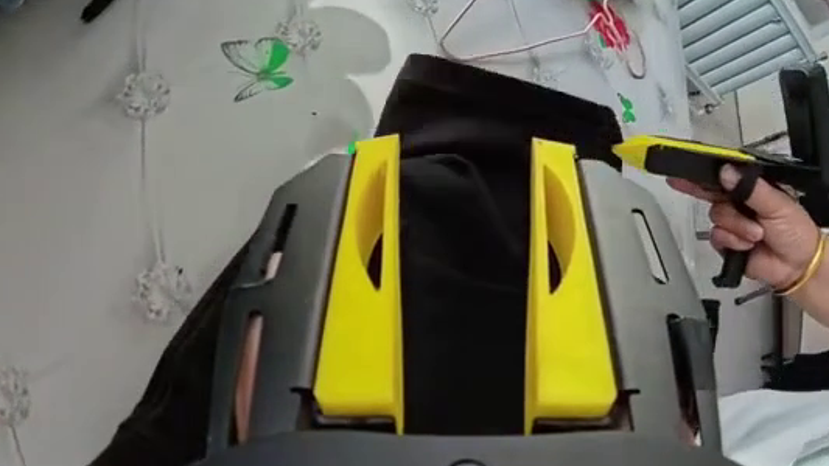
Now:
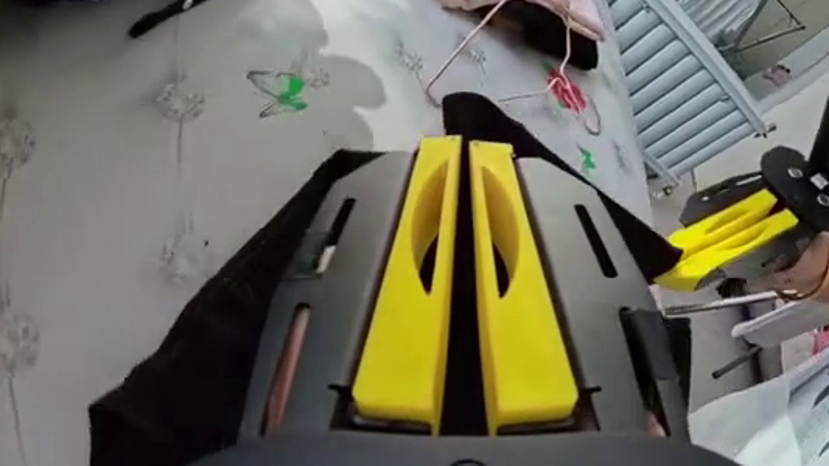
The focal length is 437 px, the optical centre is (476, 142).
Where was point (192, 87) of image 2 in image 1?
[155, 75]
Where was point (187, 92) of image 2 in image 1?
[150, 82]
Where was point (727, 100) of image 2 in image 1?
[779, 22]
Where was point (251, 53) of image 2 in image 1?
[225, 19]
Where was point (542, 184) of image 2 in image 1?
moved
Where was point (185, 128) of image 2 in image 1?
[149, 128]
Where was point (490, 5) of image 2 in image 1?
out of view
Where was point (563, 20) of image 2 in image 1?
out of view
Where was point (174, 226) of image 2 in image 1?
[146, 252]
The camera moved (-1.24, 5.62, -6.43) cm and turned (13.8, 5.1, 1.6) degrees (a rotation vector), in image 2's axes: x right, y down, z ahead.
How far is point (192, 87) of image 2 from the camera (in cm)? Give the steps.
Same point in image 1: (155, 75)
Lens distortion: too large to triangulate
Depth by eye ≈ 27.2 cm
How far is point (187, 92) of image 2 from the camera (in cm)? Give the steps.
Same point in image 1: (150, 82)
Lens distortion: too large to triangulate
Depth by eye ≈ 26.7 cm
